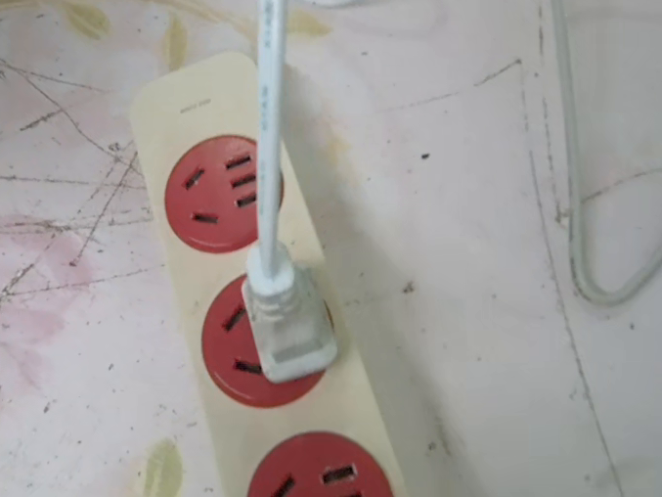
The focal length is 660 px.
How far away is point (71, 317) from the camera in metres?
0.219

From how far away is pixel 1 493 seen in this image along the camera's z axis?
0.647 ft

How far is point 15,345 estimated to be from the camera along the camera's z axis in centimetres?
21.6

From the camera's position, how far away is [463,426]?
0.662 ft

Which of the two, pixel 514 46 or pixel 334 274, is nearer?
pixel 334 274

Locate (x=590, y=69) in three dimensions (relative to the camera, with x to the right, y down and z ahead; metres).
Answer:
(0.082, -0.055, 0.243)

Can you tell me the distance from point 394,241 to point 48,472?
0.134m

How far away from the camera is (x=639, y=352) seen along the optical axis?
20.8 centimetres

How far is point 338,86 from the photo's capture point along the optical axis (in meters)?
0.247

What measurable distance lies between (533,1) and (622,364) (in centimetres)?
12.3

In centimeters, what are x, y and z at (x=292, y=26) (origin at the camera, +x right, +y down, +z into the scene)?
(-1.7, -7.9, 25.8)

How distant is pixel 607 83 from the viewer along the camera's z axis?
0.789ft

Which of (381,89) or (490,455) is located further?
(381,89)

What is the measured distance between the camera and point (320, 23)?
0.258 m

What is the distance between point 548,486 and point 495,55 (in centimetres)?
13.5

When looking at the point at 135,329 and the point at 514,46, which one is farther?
the point at 514,46

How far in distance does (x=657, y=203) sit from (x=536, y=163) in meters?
0.036

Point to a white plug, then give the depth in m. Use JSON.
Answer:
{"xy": [287, 324], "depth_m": 0.160}
